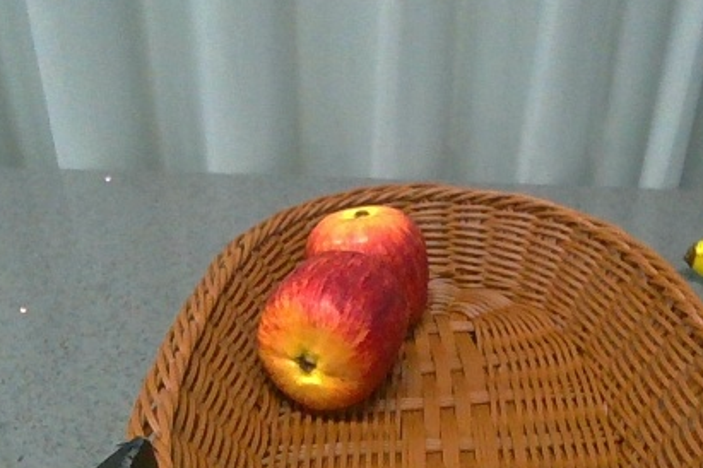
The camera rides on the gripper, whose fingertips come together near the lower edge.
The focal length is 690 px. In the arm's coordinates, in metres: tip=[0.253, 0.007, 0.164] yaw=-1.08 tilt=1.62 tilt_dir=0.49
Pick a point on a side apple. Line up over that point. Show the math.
Side apple: pixel (330, 330)
Spot straight below the gripper: below the image
Error right in the image ≈ -0.024 m
Error up in the image ≈ 0.176 m
Image right, in the arm's axes = (cos(yaw), sin(yaw)) = (cos(-1.08), sin(-1.08)) = (0.471, -0.882)
Image up, in the arm's axes = (-sin(yaw), cos(yaw)) = (0.882, 0.471)
Move = error right × image right + error up × image up = -0.024 × (0.471, -0.882) + 0.176 × (0.882, 0.471) = (0.144, 0.104) m
Goal = tip + move = (0.253, 0.007) + (0.144, 0.104) = (0.397, 0.111) m
Length of the move = √(0.144² + 0.104²) = 0.178 m
Lined up before moving (within 0.02 m)? 0.178 ≥ 0.02, so no
